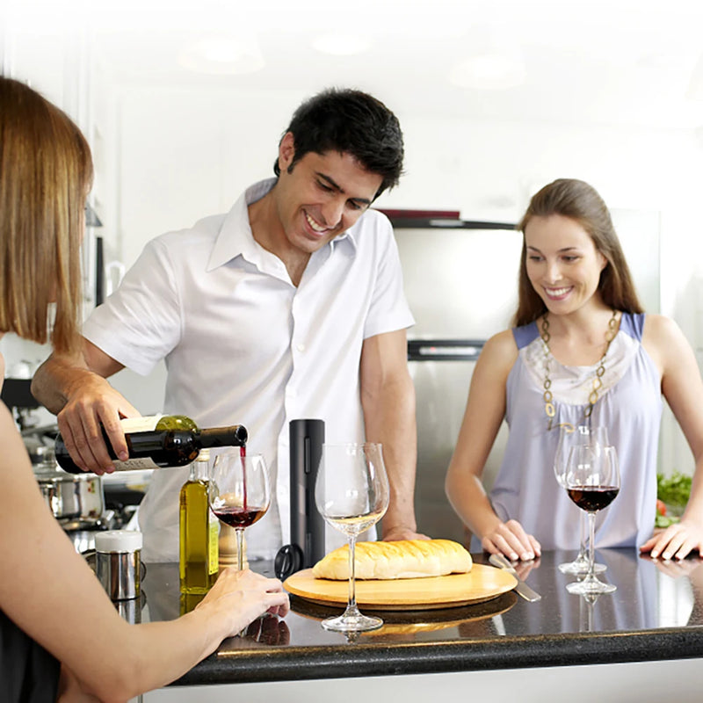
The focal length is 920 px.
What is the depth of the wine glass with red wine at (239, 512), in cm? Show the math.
Opposite edges: (232, 450), (241, 570)
True size ≈ 17.4 cm
Size in pixels = √((241 − 232)² + (570 − 450)²) = 120 px
Depth = focal length × true size ÷ size in pixels = 920 × 17.4 ÷ 120 = 133.4 cm
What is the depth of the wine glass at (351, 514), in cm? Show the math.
Opposite edges: (351, 444), (351, 632)
True size ≈ 25.1 cm
Size in pixels = 632 − 444 = 188 px
Depth = focal length × true size ÷ size in pixels = 920 × 25.1 ÷ 188 = 122.8 cm
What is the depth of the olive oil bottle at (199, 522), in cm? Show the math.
Opposite edges: (202, 450), (202, 596)
True size ≈ 23.1 cm
Size in pixels = 596 − 450 = 146 px
Depth = focal length × true size ÷ size in pixels = 920 × 23.1 ÷ 146 = 145.6 cm
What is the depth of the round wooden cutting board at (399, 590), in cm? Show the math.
Opposite edges: (287, 591), (517, 583)
True size ≈ 34.4 cm
Size in pixels = √((517 − 287)² + (591 − 583)²) = 230 px
Depth = focal length × true size ÷ size in pixels = 920 × 34.4 ÷ 230 = 137.6 cm
